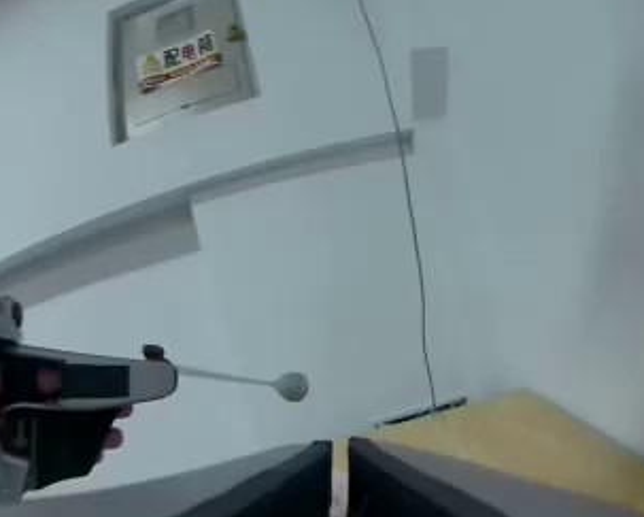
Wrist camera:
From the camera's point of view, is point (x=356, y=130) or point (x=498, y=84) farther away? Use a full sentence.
Out of point (x=498, y=84) and point (x=356, y=130), the one further from the camera is point (x=356, y=130).
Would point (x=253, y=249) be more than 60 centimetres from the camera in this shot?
Yes
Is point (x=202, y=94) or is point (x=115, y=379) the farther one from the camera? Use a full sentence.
Comparing point (x=115, y=379) and point (x=202, y=94), the more distant object is point (x=202, y=94).
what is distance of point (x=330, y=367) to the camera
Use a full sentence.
Point (x=330, y=367) lies at roughly 86.7 centimetres from the camera.
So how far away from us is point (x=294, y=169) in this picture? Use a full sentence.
From the lens, point (x=294, y=169) is about 88.6 centimetres away.
